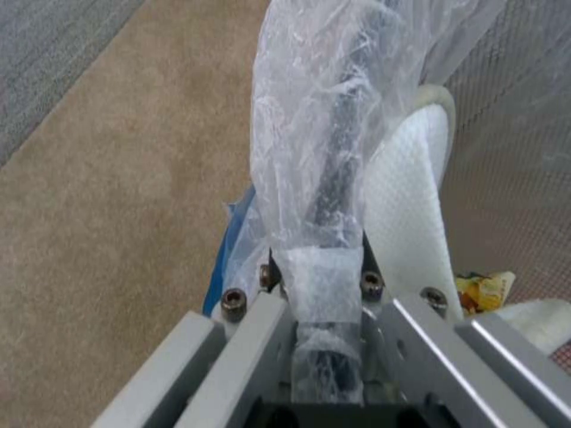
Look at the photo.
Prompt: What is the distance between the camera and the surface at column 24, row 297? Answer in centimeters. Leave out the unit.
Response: 38.3

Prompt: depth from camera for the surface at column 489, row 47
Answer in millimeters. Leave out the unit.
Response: 173

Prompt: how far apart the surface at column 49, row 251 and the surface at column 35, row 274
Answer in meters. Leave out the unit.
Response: 0.029

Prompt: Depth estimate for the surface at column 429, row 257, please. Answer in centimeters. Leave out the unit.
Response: 15.4

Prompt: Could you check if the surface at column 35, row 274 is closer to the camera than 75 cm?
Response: yep

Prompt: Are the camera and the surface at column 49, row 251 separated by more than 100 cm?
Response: nope

